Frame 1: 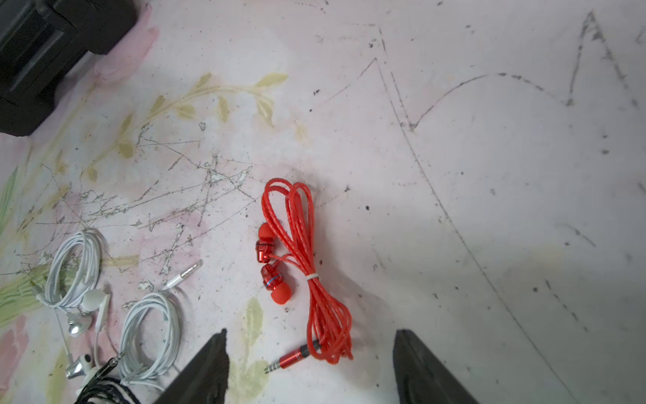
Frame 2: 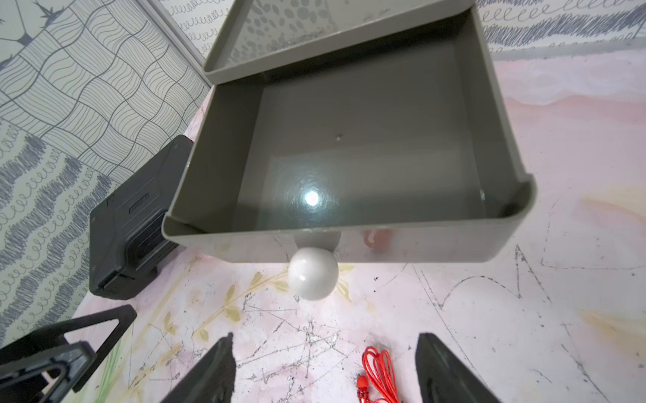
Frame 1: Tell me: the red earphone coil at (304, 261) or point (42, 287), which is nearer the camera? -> red earphone coil at (304, 261)
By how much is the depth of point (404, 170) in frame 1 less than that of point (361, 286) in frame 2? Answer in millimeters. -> 148
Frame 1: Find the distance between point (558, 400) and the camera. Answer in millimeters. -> 110
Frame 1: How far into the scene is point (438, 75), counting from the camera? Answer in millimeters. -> 157
